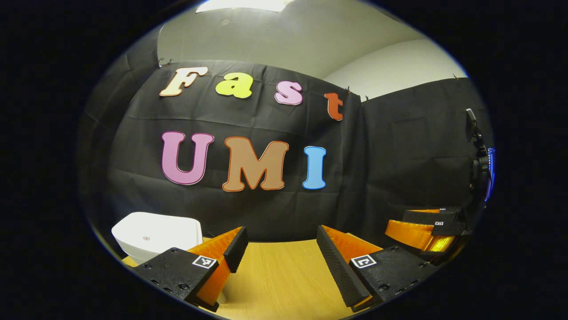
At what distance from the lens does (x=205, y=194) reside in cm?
59.0

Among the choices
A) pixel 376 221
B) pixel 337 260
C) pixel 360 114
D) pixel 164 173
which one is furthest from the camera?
pixel 360 114

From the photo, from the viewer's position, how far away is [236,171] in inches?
25.45

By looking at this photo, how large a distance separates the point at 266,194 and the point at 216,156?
326 mm

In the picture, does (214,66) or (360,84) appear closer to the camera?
(214,66)

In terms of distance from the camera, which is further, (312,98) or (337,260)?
(312,98)

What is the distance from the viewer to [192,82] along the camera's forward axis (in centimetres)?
60.0

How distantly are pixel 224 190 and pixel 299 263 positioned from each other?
1.660ft

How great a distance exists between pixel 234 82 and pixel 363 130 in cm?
93.6

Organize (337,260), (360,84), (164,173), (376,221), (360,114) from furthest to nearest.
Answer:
(360,84), (360,114), (376,221), (164,173), (337,260)

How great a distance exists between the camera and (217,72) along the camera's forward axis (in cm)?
65.6

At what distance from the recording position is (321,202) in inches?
30.43

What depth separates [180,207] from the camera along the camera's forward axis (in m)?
0.54

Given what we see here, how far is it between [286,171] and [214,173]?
363mm

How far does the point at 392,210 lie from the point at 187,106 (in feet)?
4.38

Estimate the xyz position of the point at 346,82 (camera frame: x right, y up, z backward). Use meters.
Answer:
(0.741, 1.047, -1.294)

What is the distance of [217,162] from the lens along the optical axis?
0.62 m

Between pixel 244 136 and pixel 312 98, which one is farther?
pixel 312 98

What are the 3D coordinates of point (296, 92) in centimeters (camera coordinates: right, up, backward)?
(7.8, 49.5, -78.9)

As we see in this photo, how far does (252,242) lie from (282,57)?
225.3cm

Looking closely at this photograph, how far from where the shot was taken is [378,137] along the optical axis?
0.79 metres

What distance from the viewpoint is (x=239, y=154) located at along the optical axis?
65.5 centimetres

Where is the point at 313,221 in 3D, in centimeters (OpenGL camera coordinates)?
(17.3, -40.5, -75.0)
